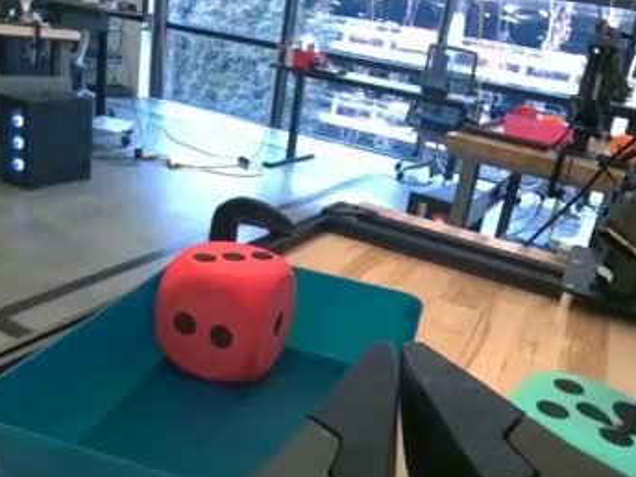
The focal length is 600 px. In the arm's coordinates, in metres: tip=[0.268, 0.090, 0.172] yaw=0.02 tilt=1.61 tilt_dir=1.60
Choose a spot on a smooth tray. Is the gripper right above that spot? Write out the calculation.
Smooth tray: at (87, 407)
Where the gripper would land: below the picture
Error right in the picture ≈ -0.140 m
Error up in the picture ≈ 0.212 m
Picture right, in the arm's axes = (cos(yaw), sin(yaw)) = (cos(0.02), sin(0.02)) = (1.000, 0.020)
Picture up, in the arm's axes = (-sin(yaw), cos(yaw)) = (-0.020, 1.000)
Move = error right * picture right + error up * picture up = -0.140 * (1.000, 0.020) + 0.212 * (-0.020, 1.000) = (-0.144, 0.209) m
Target = tip + move = (0.268, 0.090) + (-0.144, 0.209) = (0.124, 0.299) m
Distance to move = sqrt((-0.144)^2 + 0.209^2) = 0.254 m
Lined up (within 0.02 m)? 0.254 >= 0.02, so no
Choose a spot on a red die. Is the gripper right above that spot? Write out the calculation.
Red die: at (228, 309)
Where the gripper would land: below the picture
Error right in the picture ≈ -0.073 m
Error up in the picture ≈ 0.270 m
Picture right, in the arm's axes = (cos(yaw), sin(yaw)) = (cos(0.02), sin(0.02)) = (1.000, 0.020)
Picture up, in the arm's axes = (-sin(yaw), cos(yaw)) = (-0.020, 1.000)
Move = error right * picture right + error up * picture up = -0.073 * (1.000, 0.020) + 0.270 * (-0.020, 1.000) = (-0.078, 0.269) m
Target = tip + move = (0.268, 0.090) + (-0.078, 0.269) = (0.190, 0.359) m
Distance to move = sqrt((-0.078)^2 + 0.269^2) = 0.280 m
Lined up (within 0.02 m)? 0.280 >= 0.02, so no
